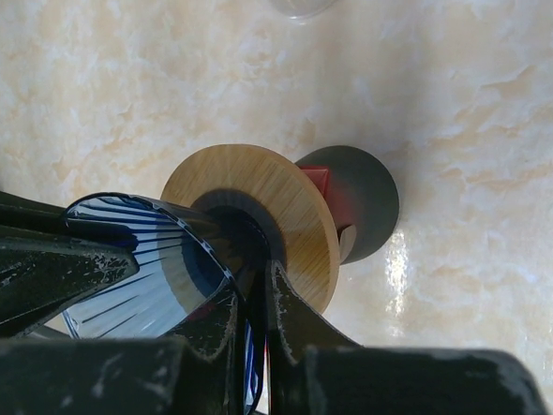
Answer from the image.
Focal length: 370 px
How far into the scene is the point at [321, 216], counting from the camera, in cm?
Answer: 14.9 cm
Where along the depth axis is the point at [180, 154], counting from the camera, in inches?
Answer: 14.4 in
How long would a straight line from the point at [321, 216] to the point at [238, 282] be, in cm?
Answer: 5.2 cm
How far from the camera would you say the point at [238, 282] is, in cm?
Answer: 11.0 cm
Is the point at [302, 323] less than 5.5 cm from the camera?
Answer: no
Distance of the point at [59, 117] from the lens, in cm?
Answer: 45.3 cm
